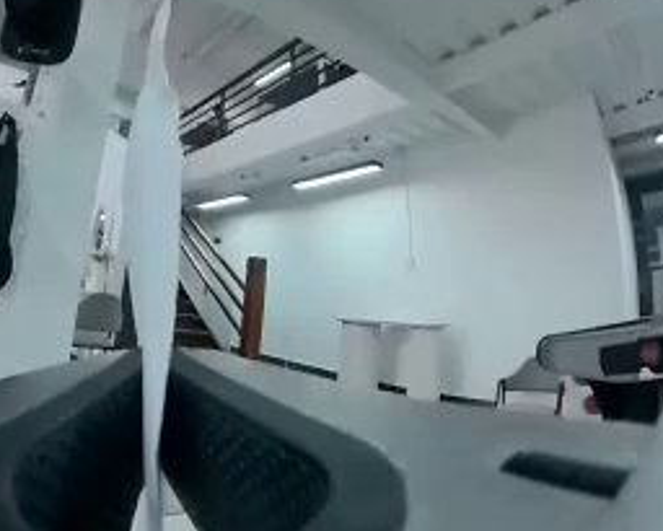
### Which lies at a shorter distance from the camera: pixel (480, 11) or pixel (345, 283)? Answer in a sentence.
Pixel (480, 11) and pixel (345, 283) differ in depth, and the closer of them is pixel (480, 11).

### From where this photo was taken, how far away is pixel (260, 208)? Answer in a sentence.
As far as I can tell, pixel (260, 208) is 5.44 m from the camera.

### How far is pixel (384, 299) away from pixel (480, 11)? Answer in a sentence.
Pixel (480, 11) lies at a distance from pixel (384, 299) of about 2.83 m.

